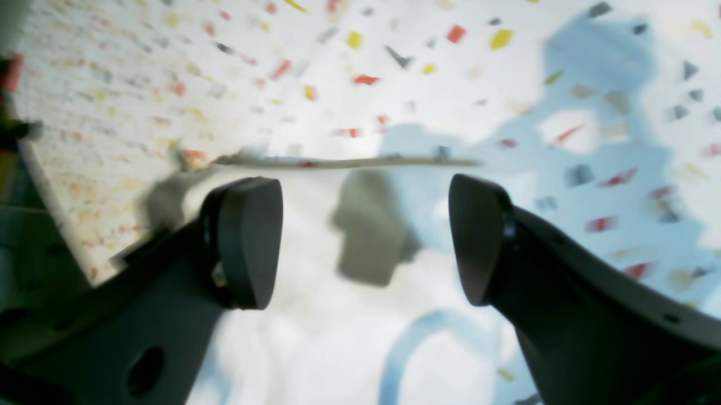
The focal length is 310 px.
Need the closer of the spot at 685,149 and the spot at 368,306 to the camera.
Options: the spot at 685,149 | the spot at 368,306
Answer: the spot at 685,149
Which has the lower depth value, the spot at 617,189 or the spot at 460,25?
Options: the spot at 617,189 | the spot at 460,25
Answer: the spot at 617,189
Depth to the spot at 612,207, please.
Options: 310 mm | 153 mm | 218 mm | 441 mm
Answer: 153 mm
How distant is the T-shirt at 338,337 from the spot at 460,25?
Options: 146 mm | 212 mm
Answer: 212 mm
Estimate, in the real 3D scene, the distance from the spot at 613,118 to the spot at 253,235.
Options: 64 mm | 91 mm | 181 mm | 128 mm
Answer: 181 mm
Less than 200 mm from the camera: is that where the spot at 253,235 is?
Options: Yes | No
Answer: Yes
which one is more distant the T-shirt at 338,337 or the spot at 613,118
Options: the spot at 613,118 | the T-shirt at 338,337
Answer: the T-shirt at 338,337
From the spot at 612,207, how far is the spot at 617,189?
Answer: 9 mm
